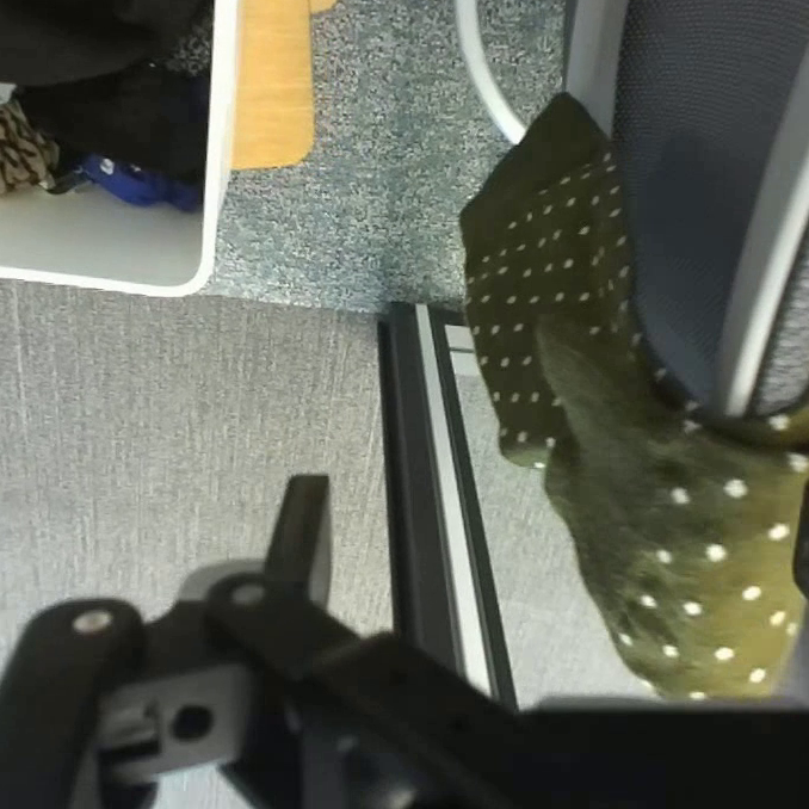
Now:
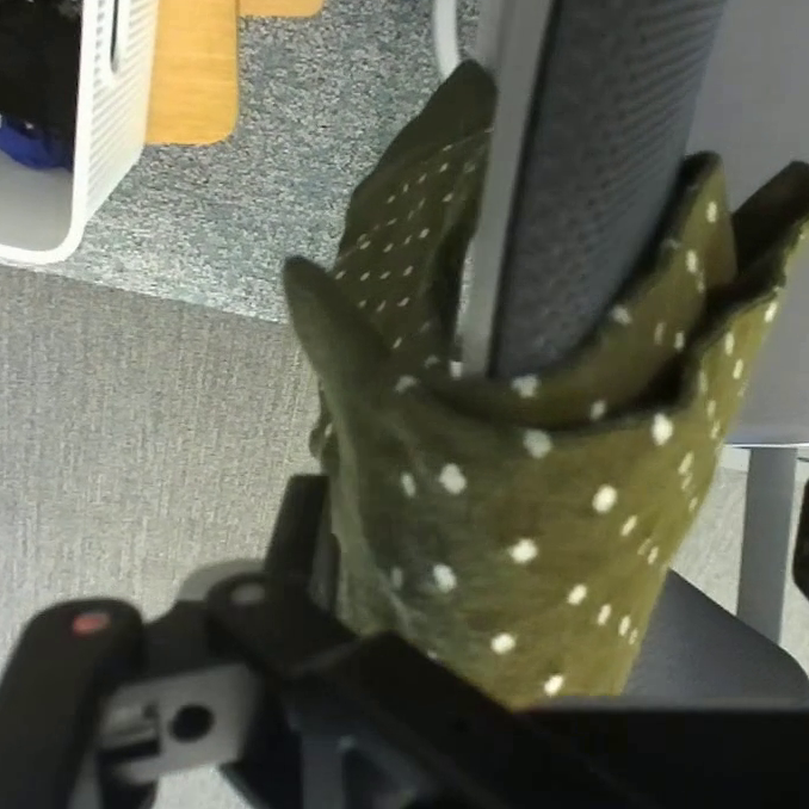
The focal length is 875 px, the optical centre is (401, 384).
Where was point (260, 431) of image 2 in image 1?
[302, 412]
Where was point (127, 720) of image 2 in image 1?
on the gripper
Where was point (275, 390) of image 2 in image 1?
[313, 372]
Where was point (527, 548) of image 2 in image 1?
[781, 530]
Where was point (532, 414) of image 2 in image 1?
[783, 440]
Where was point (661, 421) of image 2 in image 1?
out of view
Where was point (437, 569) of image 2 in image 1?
[711, 548]
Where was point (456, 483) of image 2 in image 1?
[738, 492]
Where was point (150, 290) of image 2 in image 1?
hidden
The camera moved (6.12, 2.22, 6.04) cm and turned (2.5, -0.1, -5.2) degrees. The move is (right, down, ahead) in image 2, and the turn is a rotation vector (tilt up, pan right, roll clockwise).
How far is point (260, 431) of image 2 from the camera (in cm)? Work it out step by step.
Same point in image 1: (302, 412)
Lens distortion: small
Corrected for the turn = (302, 412) rotated by (-2.5, 0.1, 5.2) degrees = (299, 441)
Disparity in x = 299 - 260 = 39 px
Pixels from centre = 299 - 401 = -102 px
Depth = (focal length × move right - pixels from centre × move ahead) / disparity = (875 × 6.12 - (-102) × 6.04) / 39 = (5355 - (-616.08)) / 39 = 5971.08 / 39 = 153.1 cm
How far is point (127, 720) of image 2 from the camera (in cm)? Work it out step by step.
Same point in image 1: it moves with the camera, so can't triangulate
Depth ≈ 10.6 cm
